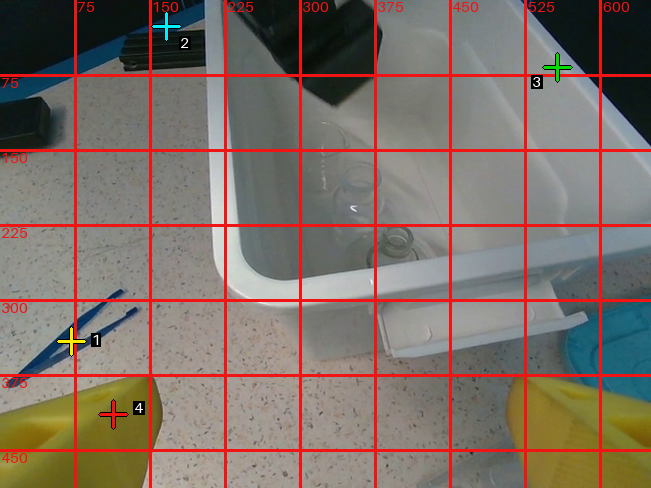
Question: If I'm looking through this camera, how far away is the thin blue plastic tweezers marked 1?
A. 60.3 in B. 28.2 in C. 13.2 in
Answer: C. 13.2 in

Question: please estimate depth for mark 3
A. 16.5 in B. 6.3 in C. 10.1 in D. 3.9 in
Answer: C. 10.1 in

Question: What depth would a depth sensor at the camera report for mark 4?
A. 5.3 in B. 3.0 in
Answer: B. 3.0 in

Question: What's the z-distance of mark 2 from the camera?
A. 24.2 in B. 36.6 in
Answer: A. 24.2 in

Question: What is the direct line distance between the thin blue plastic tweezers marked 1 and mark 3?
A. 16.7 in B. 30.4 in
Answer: A. 16.7 in

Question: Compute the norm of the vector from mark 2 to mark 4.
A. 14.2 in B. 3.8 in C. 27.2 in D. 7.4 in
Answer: C. 27.2 in

